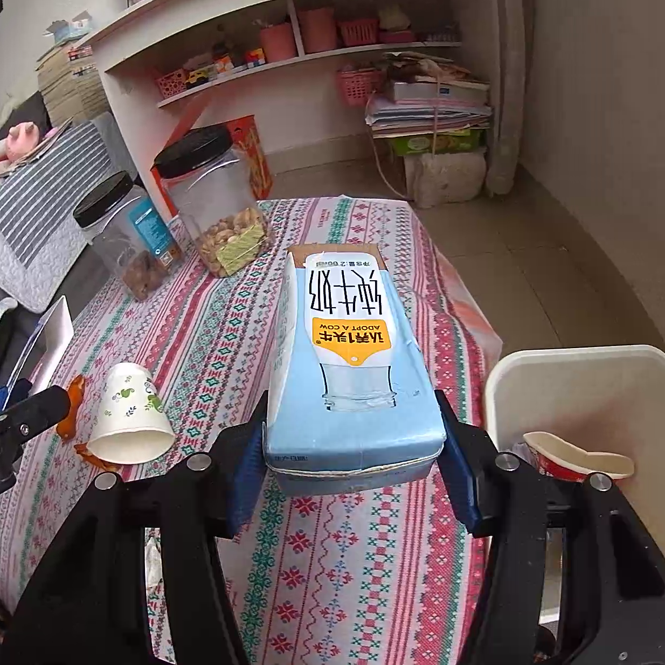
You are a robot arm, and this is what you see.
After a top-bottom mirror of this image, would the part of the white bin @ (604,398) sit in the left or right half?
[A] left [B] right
B
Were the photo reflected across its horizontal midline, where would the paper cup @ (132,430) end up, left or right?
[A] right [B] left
B
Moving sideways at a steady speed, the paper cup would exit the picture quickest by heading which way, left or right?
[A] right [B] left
B
